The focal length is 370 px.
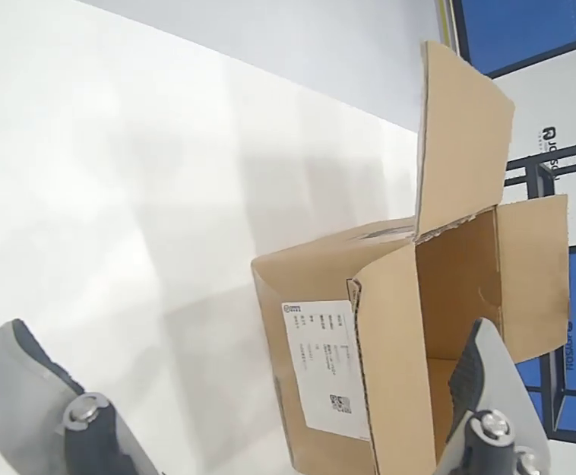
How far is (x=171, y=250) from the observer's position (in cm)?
29.4

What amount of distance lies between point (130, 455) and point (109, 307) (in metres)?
0.197

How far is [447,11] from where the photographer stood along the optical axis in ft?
10.585

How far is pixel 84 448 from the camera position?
0.068m

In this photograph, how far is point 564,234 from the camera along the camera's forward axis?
1.596 ft

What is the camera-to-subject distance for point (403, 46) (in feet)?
8.058

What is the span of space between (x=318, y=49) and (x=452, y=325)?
1.535 metres

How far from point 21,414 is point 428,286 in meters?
0.552

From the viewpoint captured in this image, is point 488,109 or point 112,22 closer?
point 112,22

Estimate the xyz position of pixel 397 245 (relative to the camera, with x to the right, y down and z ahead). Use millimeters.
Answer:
(76, 6, 256)

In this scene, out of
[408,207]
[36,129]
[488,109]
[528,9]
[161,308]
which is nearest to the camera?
[36,129]

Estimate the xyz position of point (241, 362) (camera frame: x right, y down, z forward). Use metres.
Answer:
(-0.044, 0.115, 0.327)

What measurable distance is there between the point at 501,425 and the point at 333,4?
214.9cm

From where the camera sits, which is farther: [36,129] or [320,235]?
[320,235]

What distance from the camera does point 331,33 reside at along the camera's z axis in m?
1.838

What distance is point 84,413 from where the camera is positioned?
75mm

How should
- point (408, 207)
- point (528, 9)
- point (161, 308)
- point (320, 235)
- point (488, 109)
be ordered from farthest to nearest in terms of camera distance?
1. point (528, 9)
2. point (408, 207)
3. point (320, 235)
4. point (488, 109)
5. point (161, 308)

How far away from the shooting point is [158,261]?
0.284m

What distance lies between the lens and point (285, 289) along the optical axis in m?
0.329

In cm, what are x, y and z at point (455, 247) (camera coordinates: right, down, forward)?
(24.0, 1.3, 52.1)

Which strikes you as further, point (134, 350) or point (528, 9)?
point (528, 9)

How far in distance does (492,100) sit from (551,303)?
31.8 cm

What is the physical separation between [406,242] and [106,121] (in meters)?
0.226
